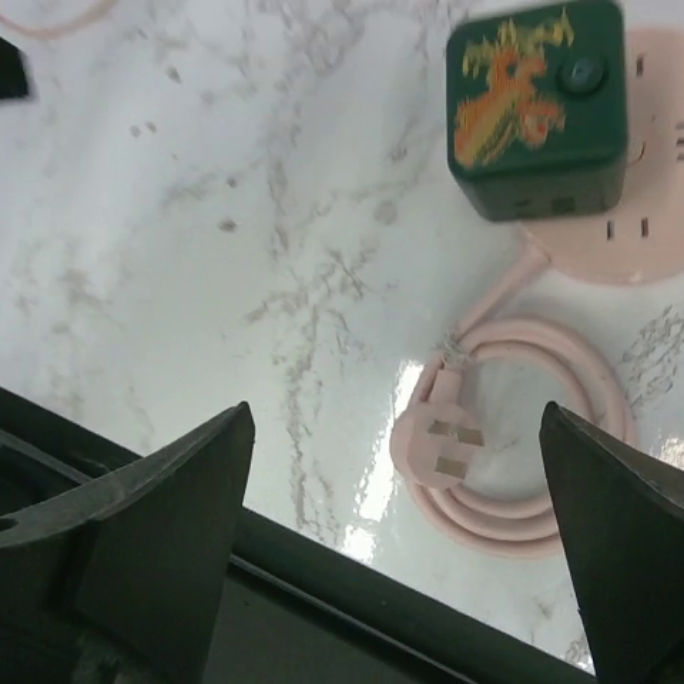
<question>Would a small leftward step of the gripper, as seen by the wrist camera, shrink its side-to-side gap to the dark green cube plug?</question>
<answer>No.</answer>
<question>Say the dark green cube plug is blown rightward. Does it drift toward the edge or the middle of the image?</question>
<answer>The edge.</answer>
